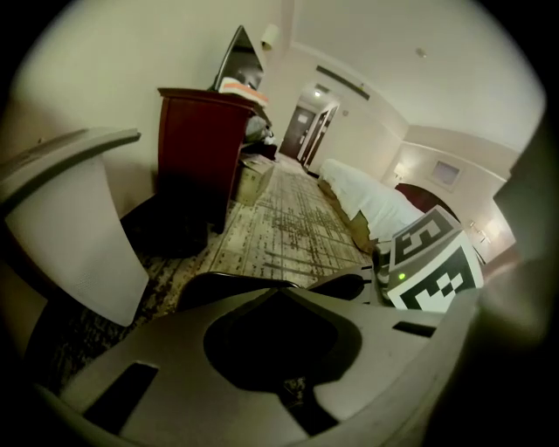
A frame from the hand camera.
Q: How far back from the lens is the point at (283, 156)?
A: 4.11 m
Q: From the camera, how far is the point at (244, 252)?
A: 0.72 m
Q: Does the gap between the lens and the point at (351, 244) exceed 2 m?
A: no
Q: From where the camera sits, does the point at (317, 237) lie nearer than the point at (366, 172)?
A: yes
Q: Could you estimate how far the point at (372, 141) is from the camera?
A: 2.73 m
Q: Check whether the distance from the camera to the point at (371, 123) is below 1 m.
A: no
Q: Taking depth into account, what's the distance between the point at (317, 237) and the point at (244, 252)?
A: 0.67 m
